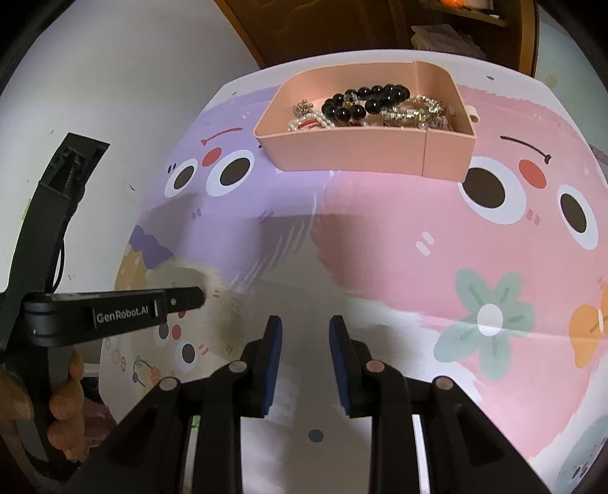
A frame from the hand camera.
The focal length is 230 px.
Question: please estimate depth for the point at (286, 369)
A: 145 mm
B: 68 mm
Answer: A

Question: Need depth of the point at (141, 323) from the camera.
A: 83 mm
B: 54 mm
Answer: A

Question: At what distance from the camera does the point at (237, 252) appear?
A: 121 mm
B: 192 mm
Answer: B

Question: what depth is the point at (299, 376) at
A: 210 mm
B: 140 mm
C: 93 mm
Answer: B

